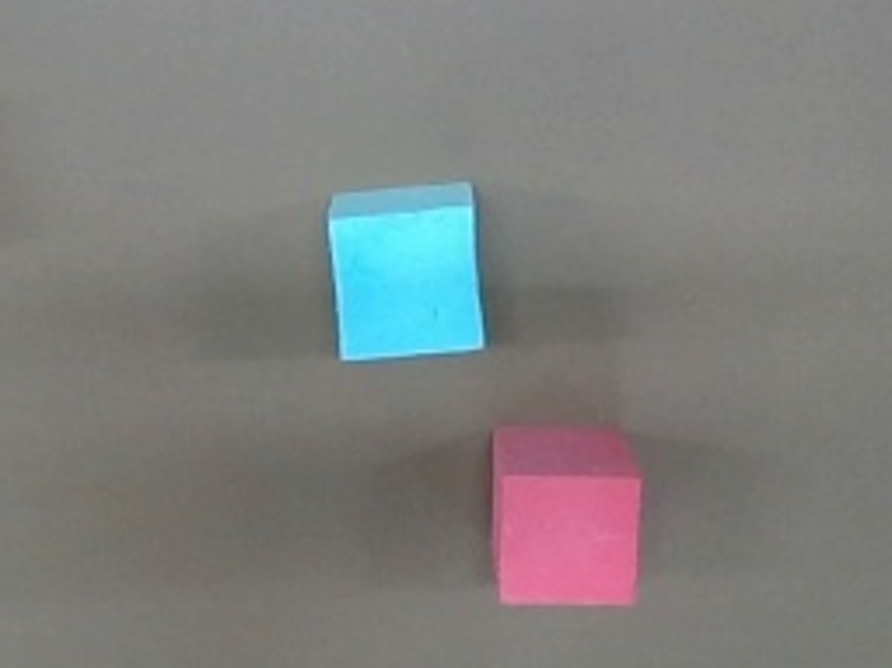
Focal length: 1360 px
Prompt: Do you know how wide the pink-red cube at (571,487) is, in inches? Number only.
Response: 2.3

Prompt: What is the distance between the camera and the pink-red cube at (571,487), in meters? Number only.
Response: 0.563

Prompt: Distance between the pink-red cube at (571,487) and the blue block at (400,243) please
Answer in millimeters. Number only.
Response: 126

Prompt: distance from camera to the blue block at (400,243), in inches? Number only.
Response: 21.3

